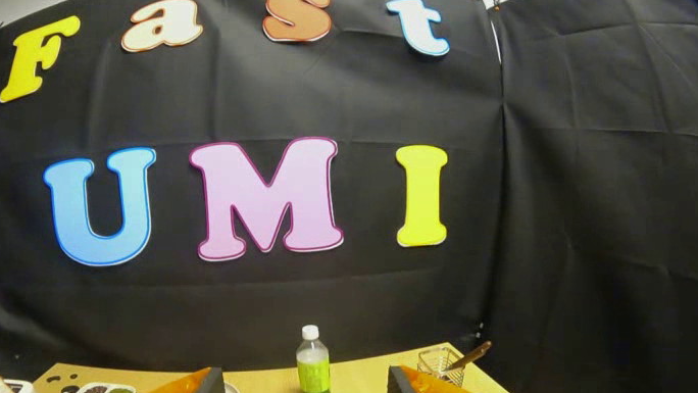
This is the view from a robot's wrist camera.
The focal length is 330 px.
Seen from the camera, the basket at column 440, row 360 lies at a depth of 62.3 cm.
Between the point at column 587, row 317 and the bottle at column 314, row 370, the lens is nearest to the bottle at column 314, row 370.
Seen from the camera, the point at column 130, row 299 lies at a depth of 68.0 cm.
